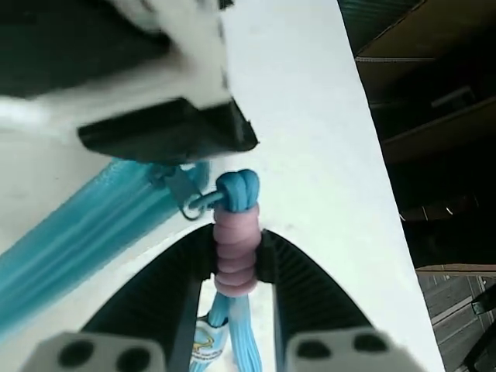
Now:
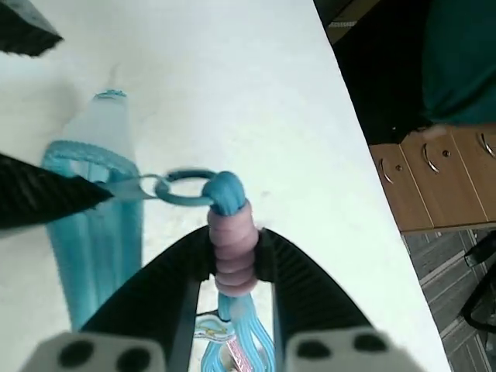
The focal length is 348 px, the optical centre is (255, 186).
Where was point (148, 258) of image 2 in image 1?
hidden
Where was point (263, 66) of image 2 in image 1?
[295, 97]
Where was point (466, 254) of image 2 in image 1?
[474, 301]
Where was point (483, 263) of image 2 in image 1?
[491, 312]
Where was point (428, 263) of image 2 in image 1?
[435, 306]
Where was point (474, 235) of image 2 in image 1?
[483, 282]
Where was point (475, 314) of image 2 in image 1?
[479, 364]
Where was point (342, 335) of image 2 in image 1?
on the gripper
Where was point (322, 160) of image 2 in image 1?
[345, 193]
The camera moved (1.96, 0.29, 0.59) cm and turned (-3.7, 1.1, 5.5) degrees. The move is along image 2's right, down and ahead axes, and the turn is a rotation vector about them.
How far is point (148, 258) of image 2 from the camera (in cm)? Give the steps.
Match in image 1: hidden, so can't triangulate
Depth ≈ 32.7 cm
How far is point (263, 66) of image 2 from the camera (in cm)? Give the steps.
Match in image 1: (295, 97)
Lens distortion: small
Without the rotation = (295, 97) rotated by (3.7, -1.1, -5.5) degrees = (279, 70)
Parallax in x = 279 − 263 = 16 px
Pixels from centre = 279 − 255 = 24 px
Depth = (focal length × move right − pixels from centre × move ahead) / parallax = (348 × 1.96 − 24 × 0.59) / 16 = (682.08 − 14.16) / 16 = 667.92 / 16 = 41.7 cm
